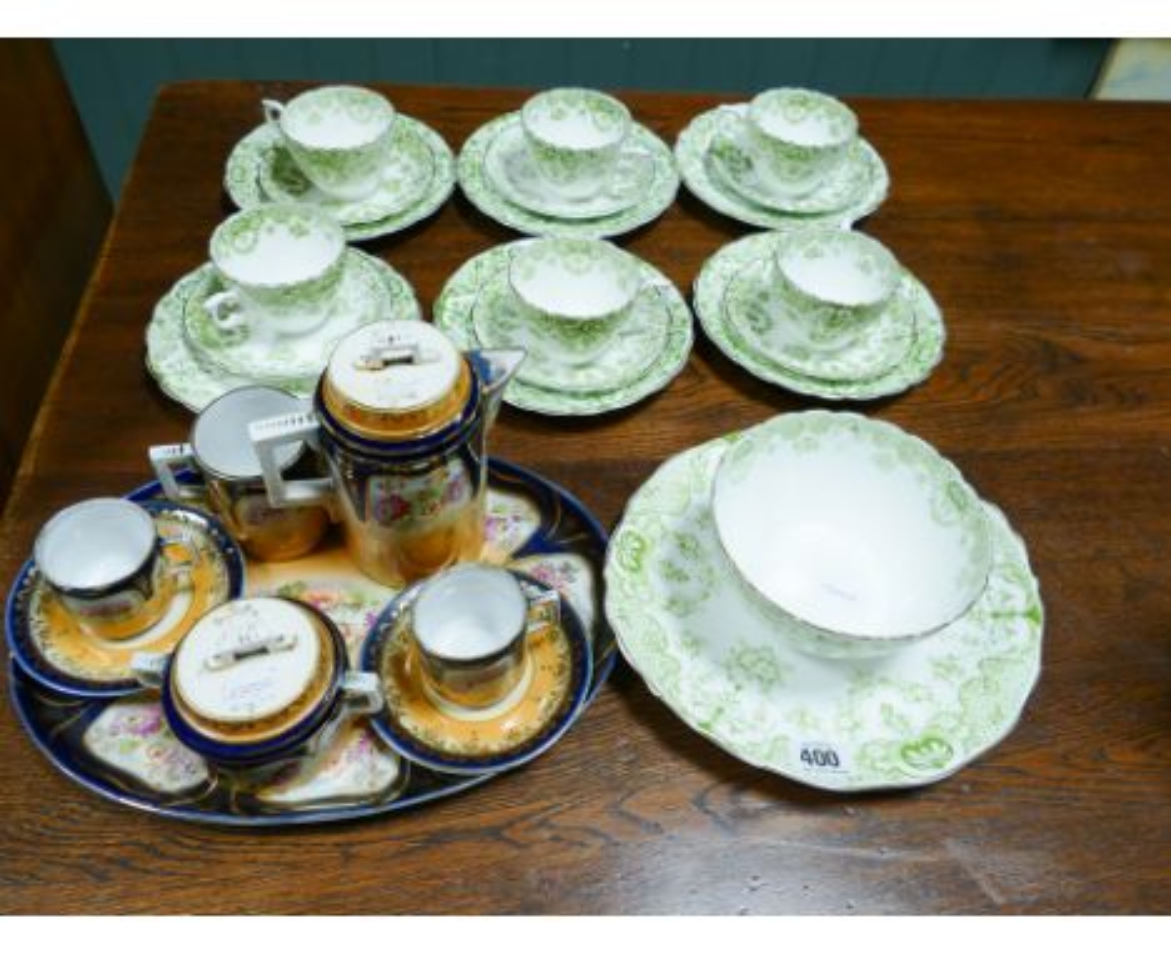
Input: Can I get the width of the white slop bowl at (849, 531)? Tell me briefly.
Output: Looks like 5.8 in.
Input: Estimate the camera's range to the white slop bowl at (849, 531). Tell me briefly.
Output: Maybe 29.2 in.
